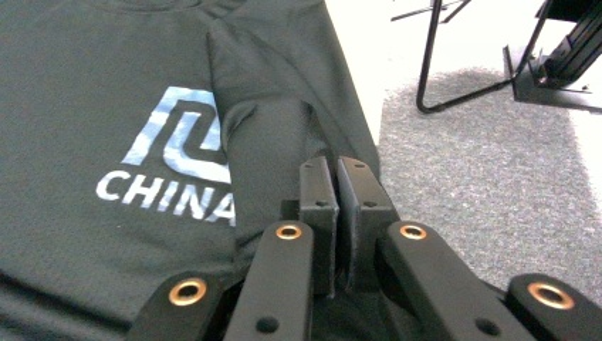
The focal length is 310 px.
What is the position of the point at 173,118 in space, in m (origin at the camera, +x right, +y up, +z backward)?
(-0.073, 0.030, -0.177)

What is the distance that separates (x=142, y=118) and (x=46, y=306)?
10.1cm

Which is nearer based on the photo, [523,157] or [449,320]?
[449,320]

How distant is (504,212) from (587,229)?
0.658ft

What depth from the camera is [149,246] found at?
13.7cm

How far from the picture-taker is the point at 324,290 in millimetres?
86

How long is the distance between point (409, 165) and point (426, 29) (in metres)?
0.678

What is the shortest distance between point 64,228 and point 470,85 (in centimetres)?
123.0

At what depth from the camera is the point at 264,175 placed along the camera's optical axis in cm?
13.6

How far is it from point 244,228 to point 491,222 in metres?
0.892

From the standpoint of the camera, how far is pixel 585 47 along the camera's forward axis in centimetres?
94.9

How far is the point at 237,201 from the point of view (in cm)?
13.3

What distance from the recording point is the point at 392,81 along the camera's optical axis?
1.112 meters

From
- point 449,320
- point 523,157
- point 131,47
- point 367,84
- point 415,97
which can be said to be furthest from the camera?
point 415,97

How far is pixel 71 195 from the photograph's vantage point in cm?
15.2

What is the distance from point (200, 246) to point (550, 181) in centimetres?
106.7

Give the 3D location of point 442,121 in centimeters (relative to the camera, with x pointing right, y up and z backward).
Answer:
(46.6, 16.0, -101.1)

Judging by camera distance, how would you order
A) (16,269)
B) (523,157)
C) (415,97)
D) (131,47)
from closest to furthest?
(16,269) < (131,47) < (523,157) < (415,97)

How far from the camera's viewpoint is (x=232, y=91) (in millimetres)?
178

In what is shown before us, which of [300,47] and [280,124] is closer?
[280,124]

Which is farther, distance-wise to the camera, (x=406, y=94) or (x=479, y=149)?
(x=406, y=94)

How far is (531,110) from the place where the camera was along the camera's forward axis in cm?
102.3

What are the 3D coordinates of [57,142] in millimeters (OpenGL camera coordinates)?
(-135, 15, -170)
